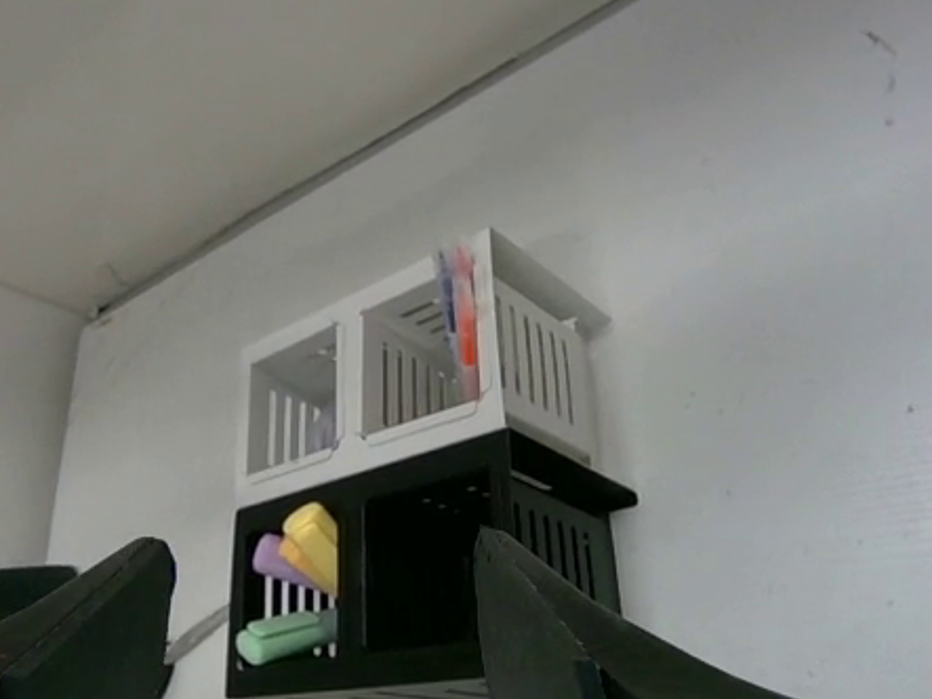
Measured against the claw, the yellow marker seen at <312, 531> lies left.
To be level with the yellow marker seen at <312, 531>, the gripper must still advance 15 cm.
